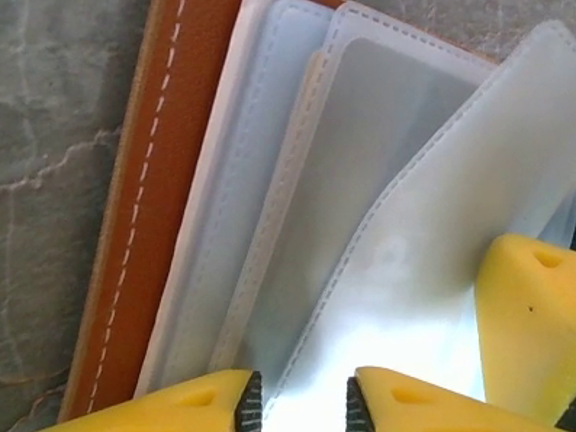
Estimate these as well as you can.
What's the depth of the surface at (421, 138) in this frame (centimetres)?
9.8 cm.

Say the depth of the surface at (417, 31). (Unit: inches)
3.6 in.

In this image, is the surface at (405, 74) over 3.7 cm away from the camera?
Yep.

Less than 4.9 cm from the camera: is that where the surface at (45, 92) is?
Nope.

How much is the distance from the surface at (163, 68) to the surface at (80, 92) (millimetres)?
11 mm.

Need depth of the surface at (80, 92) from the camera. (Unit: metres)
0.072 m.

